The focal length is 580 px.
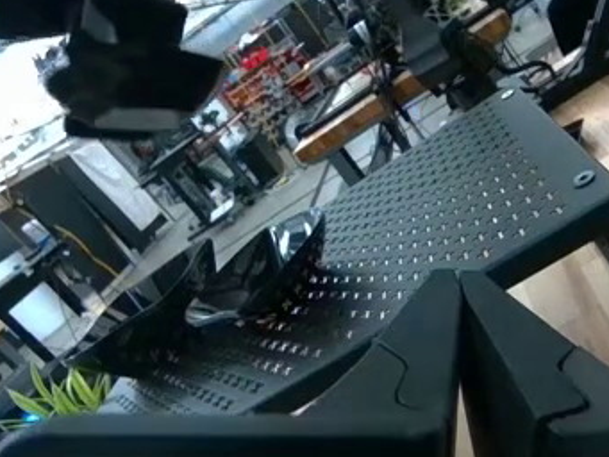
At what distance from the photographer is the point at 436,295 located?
0.296 feet

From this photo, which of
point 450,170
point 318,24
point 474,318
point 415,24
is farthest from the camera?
point 318,24

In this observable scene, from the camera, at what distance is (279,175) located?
4.49 metres

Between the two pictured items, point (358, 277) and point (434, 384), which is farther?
point (358, 277)

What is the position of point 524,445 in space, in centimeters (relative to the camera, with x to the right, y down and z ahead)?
(2.5, 2.5, 6.4)

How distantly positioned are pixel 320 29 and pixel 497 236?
406.7 cm

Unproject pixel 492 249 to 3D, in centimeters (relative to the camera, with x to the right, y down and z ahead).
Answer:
(7.6, 0.9, 22.6)

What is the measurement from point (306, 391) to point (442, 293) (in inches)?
6.49

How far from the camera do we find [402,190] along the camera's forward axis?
1.165 ft

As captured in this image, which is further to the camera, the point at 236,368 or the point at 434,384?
the point at 236,368

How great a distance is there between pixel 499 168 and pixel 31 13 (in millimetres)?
310

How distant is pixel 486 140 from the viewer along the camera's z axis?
33.0cm

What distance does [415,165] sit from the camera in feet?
1.24

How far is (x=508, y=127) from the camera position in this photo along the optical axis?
1.057 ft

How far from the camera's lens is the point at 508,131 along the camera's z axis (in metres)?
0.32

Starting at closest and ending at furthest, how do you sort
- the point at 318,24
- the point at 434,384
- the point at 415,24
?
the point at 434,384 → the point at 415,24 → the point at 318,24

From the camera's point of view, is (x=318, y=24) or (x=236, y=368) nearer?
(x=236, y=368)

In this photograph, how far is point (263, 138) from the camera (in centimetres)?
442.8

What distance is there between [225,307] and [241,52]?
4.13m

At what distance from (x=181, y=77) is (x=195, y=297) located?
0.475 feet

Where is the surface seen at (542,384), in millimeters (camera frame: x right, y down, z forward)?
(27, 18, 62)

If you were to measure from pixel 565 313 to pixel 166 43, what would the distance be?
0.32 meters

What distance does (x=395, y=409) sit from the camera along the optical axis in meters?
0.06
